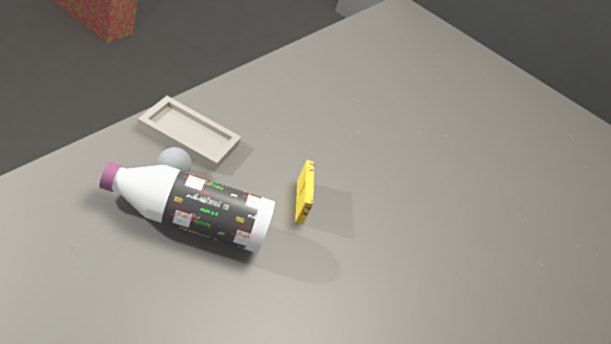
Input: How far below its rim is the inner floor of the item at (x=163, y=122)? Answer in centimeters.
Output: 0.8
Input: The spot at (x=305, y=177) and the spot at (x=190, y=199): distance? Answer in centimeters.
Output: 16.0
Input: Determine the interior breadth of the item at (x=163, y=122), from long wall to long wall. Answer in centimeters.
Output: 4.7
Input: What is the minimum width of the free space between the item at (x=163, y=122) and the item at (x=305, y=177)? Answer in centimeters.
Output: 9.2
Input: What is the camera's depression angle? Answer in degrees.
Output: 41
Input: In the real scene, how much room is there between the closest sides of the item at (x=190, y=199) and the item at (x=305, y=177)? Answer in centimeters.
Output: 4.1
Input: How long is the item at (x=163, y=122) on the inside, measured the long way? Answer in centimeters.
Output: 9.8
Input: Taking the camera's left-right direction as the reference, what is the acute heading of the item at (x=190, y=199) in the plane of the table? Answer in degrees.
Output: 8
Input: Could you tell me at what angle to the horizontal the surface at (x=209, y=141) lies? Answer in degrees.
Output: 0
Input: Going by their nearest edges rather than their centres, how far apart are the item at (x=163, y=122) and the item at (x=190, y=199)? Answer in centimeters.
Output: 5.8
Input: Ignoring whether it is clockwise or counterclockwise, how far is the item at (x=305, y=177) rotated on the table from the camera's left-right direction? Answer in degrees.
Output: 88
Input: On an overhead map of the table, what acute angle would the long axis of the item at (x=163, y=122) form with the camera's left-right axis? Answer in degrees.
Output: 23
